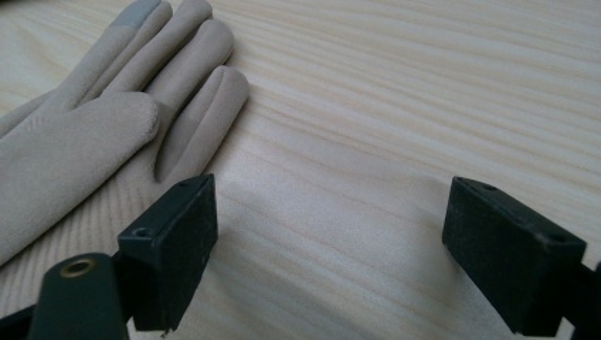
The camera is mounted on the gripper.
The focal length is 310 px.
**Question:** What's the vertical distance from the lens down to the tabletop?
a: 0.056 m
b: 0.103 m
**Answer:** b

